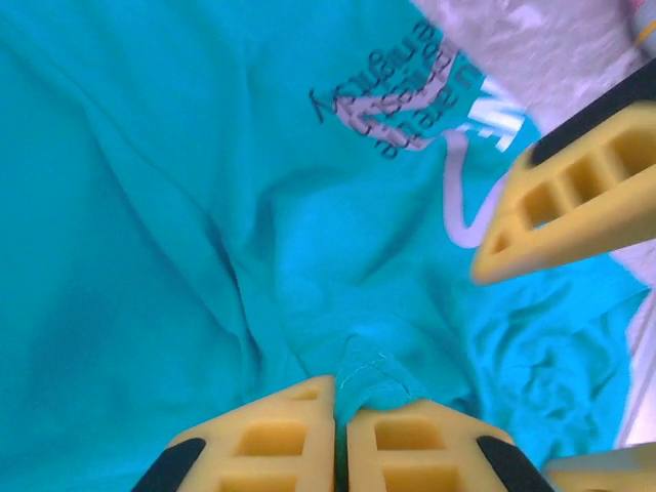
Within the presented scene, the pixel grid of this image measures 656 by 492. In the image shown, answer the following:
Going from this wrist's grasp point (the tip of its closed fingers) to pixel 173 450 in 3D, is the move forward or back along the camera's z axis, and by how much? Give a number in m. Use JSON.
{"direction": "back", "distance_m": 0.032}

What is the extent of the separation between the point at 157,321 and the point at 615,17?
0.41 meters

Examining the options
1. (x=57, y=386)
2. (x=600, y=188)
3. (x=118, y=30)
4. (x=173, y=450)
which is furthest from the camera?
(x=118, y=30)

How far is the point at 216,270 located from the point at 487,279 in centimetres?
12.6

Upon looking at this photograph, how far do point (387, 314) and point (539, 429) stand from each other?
124mm

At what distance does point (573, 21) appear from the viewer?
1.039 ft

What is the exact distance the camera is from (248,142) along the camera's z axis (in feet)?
0.68

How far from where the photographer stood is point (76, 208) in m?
0.19

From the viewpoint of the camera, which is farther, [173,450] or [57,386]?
[57,386]

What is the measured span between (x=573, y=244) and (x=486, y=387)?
0.14m

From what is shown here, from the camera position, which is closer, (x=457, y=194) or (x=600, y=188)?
(x=600, y=188)

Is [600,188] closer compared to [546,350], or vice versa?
[600,188]

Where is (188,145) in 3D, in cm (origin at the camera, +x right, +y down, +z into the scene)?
(-7.4, -5.2, 20.4)

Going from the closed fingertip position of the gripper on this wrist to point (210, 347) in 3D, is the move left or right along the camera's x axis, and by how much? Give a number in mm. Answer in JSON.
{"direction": "left", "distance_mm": 61}

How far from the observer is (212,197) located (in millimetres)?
203

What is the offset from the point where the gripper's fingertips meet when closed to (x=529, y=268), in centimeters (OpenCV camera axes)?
(5.4, -2.9, 1.9)

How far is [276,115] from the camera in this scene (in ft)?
0.72

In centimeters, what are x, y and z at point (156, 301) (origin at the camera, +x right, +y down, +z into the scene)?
(-8.4, 2.6, 19.1)

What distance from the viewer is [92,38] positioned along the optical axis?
0.658 ft

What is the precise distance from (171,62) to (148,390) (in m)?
0.17

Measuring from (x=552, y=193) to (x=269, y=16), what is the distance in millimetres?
205

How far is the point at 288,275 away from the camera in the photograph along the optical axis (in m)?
0.20

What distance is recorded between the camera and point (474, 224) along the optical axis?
0.23m

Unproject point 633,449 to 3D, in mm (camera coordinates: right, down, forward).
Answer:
(77, 52, 102)

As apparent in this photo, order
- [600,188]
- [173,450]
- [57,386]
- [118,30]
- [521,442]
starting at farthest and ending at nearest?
[521,442], [118,30], [57,386], [600,188], [173,450]

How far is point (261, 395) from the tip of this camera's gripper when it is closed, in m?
0.11

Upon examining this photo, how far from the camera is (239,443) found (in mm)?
64
